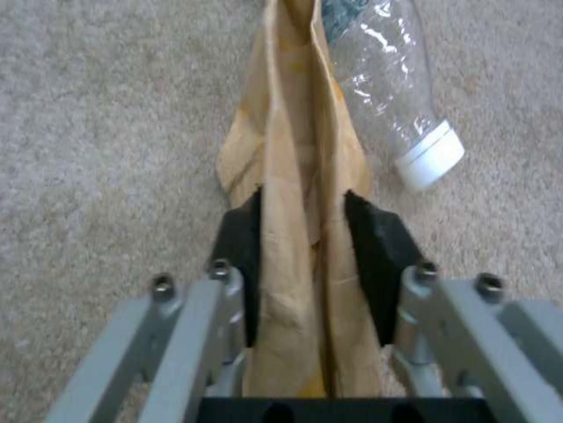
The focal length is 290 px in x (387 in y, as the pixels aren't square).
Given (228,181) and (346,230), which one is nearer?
(346,230)

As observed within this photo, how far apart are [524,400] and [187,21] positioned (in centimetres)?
19.6

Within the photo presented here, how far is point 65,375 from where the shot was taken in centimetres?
11.7

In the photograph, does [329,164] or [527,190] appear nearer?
[329,164]

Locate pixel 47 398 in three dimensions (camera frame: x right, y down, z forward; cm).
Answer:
(-9.4, 5.6, 11.4)

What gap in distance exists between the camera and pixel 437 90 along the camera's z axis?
21.2cm

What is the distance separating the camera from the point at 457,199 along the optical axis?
190 mm

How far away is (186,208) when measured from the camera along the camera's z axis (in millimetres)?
145

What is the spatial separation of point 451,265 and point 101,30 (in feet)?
0.761

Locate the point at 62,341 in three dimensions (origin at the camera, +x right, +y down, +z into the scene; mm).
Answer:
(-93, 40, 119)

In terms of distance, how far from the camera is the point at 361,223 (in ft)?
0.349

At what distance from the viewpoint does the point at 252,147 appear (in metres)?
0.139

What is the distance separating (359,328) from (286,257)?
0.034m

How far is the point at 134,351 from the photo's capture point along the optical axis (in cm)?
6.8

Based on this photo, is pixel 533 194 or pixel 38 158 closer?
pixel 38 158

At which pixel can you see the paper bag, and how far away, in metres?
[299, 235], 0.108 metres

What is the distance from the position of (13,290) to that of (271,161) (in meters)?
0.117

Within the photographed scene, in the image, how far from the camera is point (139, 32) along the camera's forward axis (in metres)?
0.164
